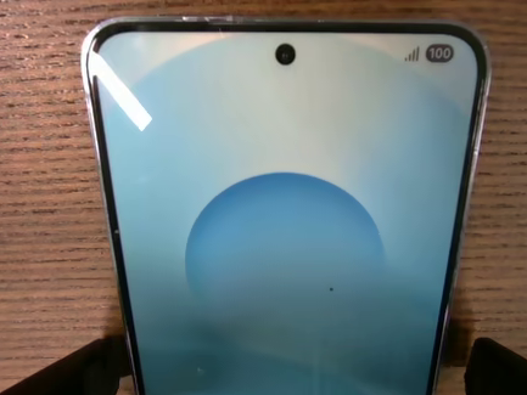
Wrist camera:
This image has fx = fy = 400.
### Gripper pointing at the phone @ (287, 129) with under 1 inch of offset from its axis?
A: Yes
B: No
B

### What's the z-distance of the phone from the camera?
3 inches

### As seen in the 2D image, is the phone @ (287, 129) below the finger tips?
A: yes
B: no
B

